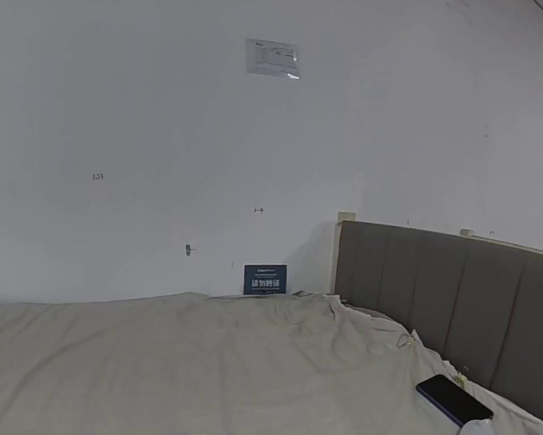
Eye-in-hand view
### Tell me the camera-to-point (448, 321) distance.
669 mm

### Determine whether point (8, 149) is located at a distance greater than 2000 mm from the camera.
no

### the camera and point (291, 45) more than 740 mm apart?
yes

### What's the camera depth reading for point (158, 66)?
1143 mm

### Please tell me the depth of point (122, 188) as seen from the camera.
1110 mm

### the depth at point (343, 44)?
1377 mm

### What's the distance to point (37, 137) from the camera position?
1004 mm

